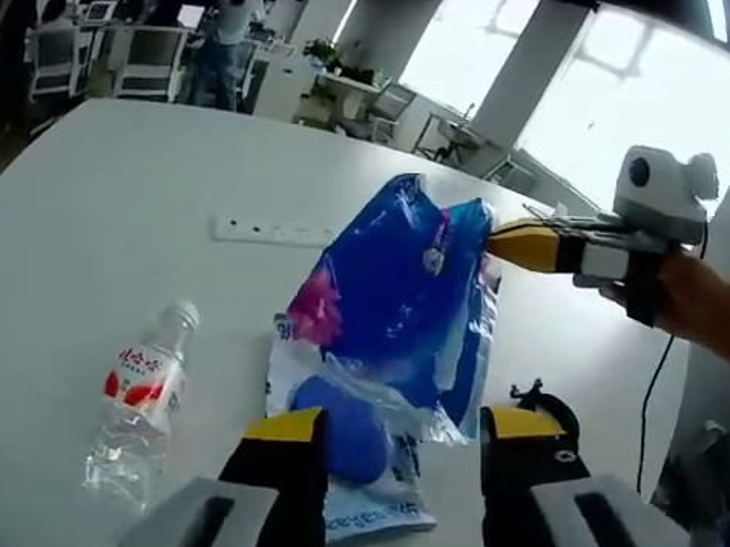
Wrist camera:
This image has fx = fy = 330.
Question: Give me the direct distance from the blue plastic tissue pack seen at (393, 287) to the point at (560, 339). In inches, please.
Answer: Around 19.3 inches, point to point.

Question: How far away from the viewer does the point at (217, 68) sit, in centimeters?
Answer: 197.4 centimeters from the camera.

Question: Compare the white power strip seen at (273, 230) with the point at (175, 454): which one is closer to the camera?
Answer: The point at (175, 454) is nearer the lens.

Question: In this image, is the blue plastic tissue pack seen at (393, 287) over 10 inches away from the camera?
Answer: No.

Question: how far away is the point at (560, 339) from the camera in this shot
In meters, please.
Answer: The depth is 0.507 meters.

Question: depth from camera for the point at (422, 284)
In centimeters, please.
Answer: Looks like 17.2 centimeters.

